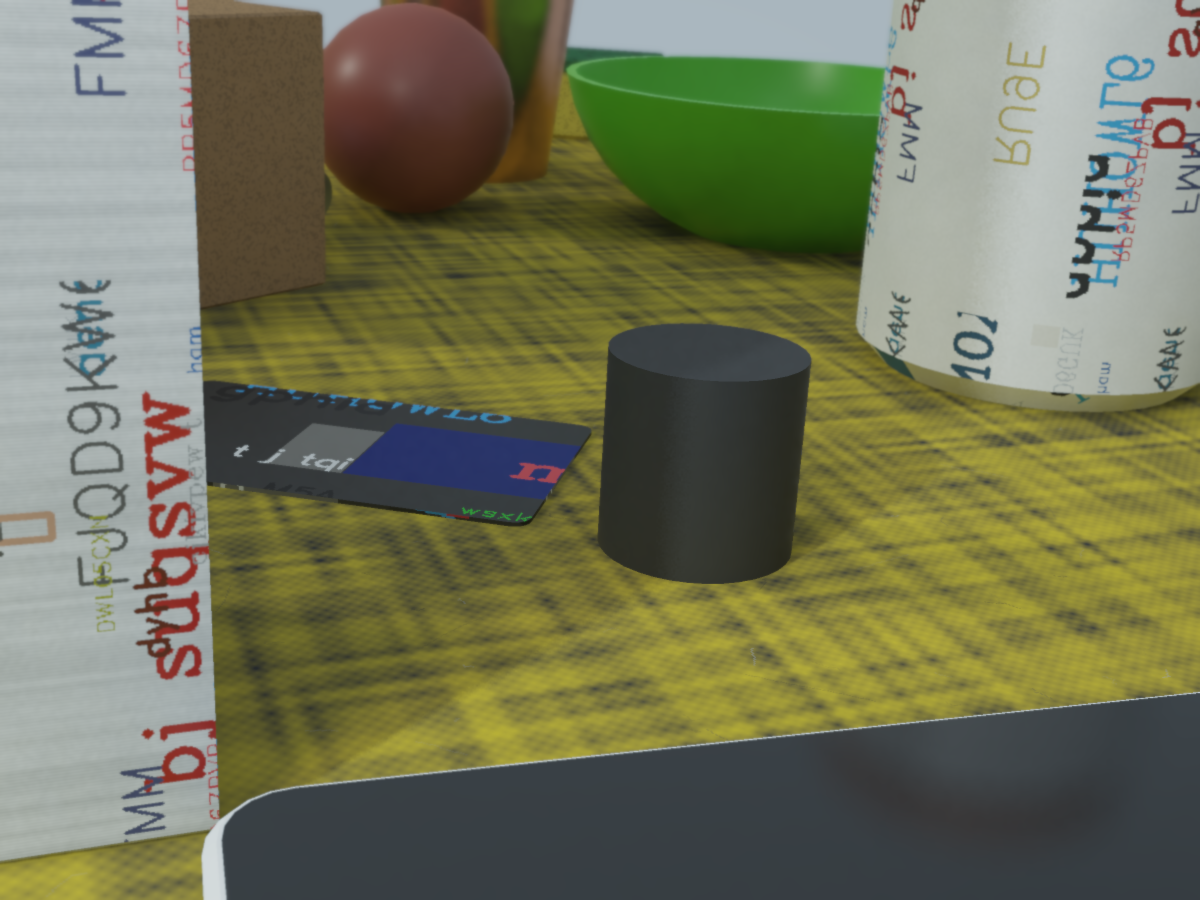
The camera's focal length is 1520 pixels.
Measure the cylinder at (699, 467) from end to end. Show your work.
Physical size ~ 4.5 cm
Endpoints: (690, 582), (712, 324)
Size in the image = sqrt((712 - 690)**2 + (582 - 324)**2) = 259 px
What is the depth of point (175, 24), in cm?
14.3
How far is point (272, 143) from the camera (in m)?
0.38
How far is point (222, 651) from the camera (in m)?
0.21
